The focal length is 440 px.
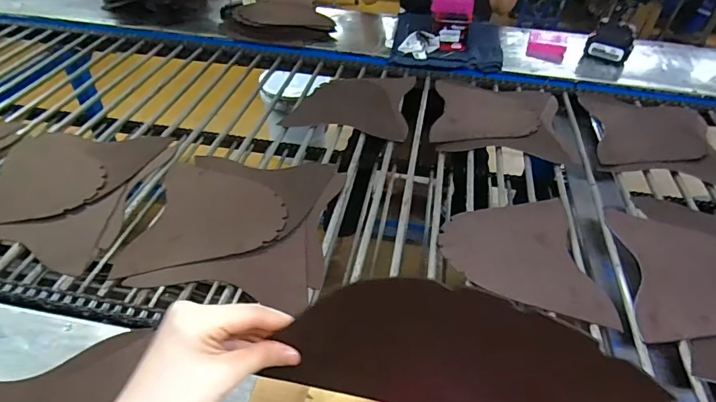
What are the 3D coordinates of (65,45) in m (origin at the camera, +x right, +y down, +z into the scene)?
(-0.791, -0.422, 1.199)

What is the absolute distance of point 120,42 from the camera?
1.201m

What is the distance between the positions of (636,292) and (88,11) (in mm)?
1474

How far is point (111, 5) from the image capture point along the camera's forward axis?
1.266 metres

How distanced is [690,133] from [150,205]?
3.535ft

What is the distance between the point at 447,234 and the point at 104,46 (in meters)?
1.066

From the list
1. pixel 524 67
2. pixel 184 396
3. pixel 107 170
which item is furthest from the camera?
pixel 524 67

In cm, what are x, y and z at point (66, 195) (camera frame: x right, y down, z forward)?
(-49.6, -0.9, 75.4)

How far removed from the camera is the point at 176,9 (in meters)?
1.239

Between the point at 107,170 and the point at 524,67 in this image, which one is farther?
the point at 524,67

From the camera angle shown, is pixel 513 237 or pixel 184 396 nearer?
pixel 184 396

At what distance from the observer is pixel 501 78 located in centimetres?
110.6

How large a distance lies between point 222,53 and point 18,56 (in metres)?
0.525

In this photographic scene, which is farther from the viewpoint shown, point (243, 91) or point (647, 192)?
point (243, 91)

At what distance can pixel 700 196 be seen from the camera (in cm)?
80.3

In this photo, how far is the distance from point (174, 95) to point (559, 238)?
2.857 ft

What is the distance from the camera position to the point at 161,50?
117.9 centimetres

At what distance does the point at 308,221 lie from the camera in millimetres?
732

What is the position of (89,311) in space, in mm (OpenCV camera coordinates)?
(-363, 149, 599)

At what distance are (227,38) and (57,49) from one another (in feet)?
1.480

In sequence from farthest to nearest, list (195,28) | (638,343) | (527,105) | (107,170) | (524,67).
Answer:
(195,28) → (524,67) → (527,105) → (107,170) → (638,343)

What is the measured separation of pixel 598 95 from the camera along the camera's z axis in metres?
1.055

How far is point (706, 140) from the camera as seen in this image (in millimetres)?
933
